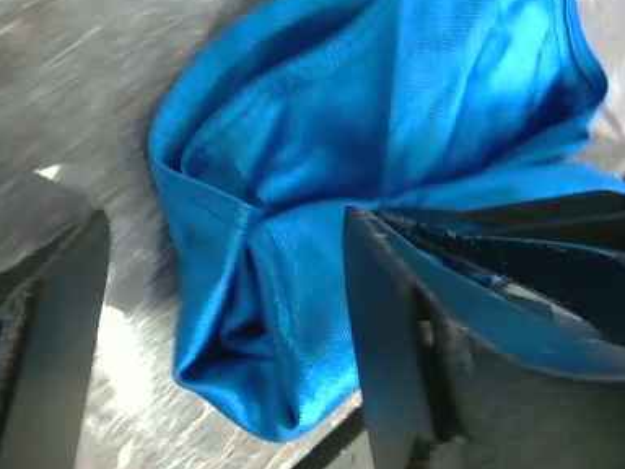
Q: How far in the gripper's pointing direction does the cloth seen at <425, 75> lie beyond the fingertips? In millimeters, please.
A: 68
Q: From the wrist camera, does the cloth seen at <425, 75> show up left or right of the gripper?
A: right
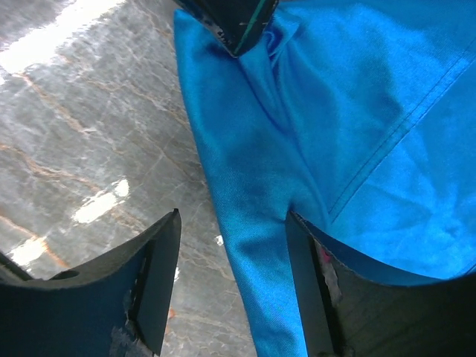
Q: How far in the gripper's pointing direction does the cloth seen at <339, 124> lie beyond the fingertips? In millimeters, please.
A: 39
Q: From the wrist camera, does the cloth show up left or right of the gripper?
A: right
